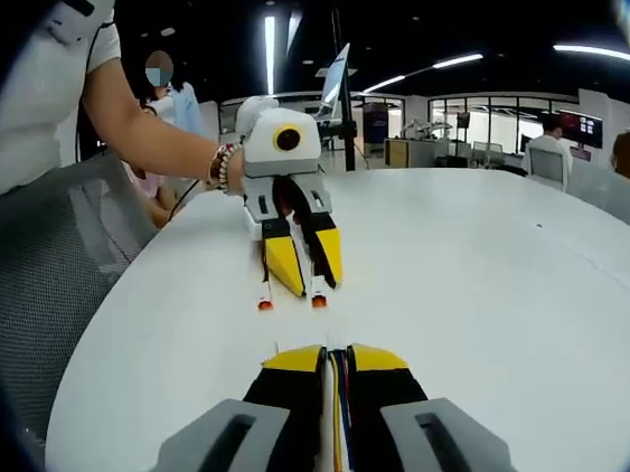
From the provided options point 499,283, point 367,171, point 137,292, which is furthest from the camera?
point 367,171

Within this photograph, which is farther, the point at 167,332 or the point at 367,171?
the point at 367,171

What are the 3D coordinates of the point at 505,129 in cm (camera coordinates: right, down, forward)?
(443.8, -262.0, 382.1)

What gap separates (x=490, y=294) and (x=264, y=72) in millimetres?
5748

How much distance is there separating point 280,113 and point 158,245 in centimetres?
25.0

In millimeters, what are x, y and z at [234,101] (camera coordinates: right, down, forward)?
(-2207, -3616, 5352)

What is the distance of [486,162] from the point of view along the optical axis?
153.60 inches

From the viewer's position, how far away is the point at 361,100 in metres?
5.266

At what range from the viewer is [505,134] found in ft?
12.650

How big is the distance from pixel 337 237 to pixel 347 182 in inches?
14.23

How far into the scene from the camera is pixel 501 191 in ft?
1.442

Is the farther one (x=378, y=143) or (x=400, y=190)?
(x=378, y=143)

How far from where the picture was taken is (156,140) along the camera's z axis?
267 mm

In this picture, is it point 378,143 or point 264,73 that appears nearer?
point 264,73

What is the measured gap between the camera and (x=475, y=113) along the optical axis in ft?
14.379

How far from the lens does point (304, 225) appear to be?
8.50 inches

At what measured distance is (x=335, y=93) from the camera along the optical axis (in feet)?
1.917

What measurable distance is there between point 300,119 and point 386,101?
6.342m

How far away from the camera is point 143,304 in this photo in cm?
16.7

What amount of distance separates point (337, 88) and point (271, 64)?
15.371ft

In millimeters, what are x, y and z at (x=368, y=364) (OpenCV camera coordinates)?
(21, 52, 84)

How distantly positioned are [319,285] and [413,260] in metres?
0.091

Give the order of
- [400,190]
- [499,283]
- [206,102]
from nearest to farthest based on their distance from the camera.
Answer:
1. [499,283]
2. [400,190]
3. [206,102]
